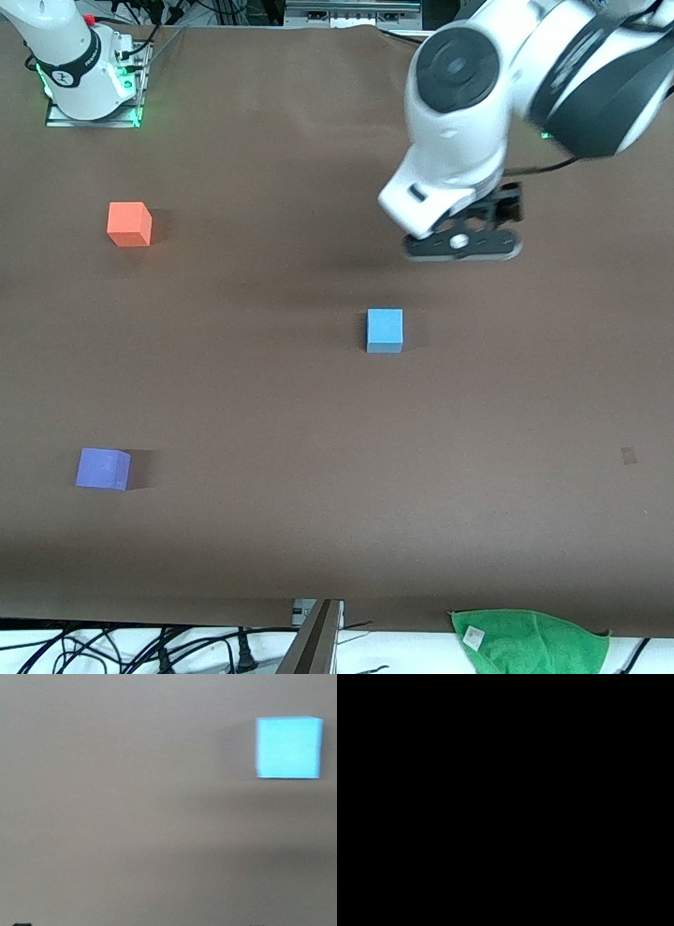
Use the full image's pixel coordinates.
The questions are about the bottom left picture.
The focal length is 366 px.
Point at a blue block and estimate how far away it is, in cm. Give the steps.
Location: (288, 747)
Opposite edges: (289, 717), (289, 779)
Apparent size = 779 - 717 = 62 px
Physical size ≈ 6.4 cm
Depth = focal length * physical size / apparent size = 366 * 6.4 / 62 = 37.8 cm
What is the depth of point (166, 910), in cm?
52.0
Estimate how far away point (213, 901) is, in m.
0.502
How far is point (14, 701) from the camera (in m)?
0.475
